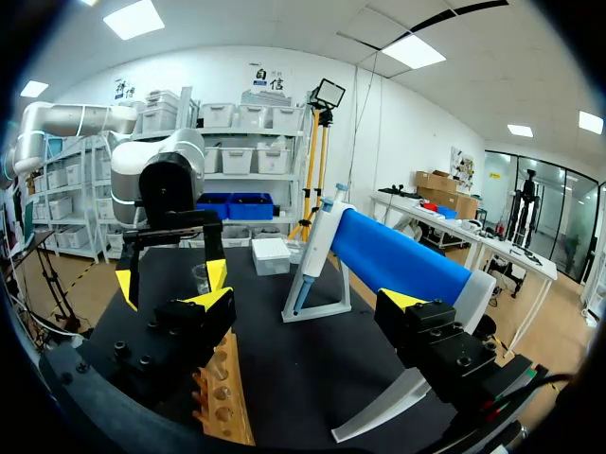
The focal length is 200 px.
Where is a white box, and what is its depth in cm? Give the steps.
Location: (275, 255)
Opposite edges: (253, 257), (289, 254)
Apparent size = sqrt((289 - 253)^2 + (257 - 254)^2) = 36 px
Real size ≈ 10.8 cm
Depth = focal length * real size / apparent size = 200 * 10.8 / 36 = 60.0 cm
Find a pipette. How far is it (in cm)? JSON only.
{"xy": [309, 257], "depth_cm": 29.3}
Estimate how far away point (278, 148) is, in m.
1.598
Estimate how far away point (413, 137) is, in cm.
276.9
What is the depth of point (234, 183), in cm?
218.7
